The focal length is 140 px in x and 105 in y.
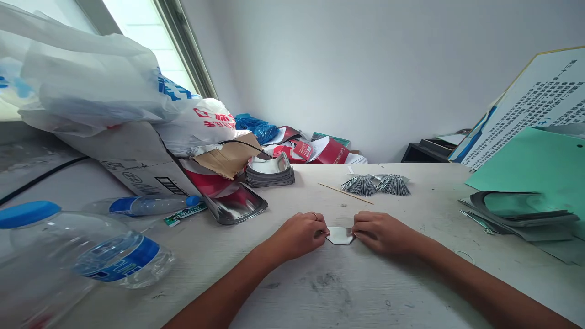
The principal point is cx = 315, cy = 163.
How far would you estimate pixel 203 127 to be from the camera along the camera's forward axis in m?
0.371

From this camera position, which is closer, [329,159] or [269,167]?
[269,167]

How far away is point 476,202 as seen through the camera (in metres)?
0.392

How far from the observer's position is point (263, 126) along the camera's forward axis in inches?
37.75

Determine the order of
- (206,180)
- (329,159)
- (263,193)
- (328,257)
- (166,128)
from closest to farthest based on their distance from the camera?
(328,257) < (166,128) < (206,180) < (263,193) < (329,159)

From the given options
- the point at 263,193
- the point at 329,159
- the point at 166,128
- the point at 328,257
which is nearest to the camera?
the point at 328,257

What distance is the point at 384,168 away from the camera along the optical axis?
60.6 cm

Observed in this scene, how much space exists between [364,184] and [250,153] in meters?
0.425

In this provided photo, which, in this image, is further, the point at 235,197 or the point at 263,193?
the point at 263,193

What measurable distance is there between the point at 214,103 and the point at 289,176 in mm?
387

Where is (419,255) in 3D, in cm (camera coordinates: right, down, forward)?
(16.7, 19.7, 23.2)

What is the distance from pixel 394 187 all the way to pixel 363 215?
21.7 cm

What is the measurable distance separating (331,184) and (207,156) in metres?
0.372

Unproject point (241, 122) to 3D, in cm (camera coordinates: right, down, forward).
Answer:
(-45.9, -34.0, 90.2)

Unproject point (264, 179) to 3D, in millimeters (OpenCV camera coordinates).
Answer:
(-163, 70, 463)

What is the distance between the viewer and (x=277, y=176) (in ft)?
1.518

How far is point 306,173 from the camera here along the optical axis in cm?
55.9

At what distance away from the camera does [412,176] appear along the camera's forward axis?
1.779 feet

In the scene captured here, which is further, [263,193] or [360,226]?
[263,193]

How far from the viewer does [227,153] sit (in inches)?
16.77

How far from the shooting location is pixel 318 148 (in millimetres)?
1068

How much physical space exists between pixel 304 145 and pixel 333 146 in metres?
0.207

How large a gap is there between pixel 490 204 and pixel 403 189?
19.5 cm
